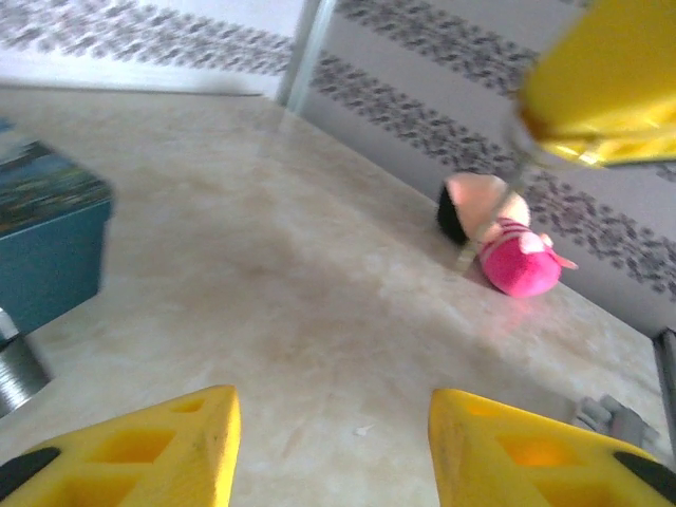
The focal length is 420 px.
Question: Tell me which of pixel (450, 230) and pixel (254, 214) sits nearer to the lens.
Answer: pixel (254, 214)

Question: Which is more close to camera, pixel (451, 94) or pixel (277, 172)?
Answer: pixel (277, 172)

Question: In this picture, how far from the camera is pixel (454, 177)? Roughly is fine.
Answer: approx. 518mm

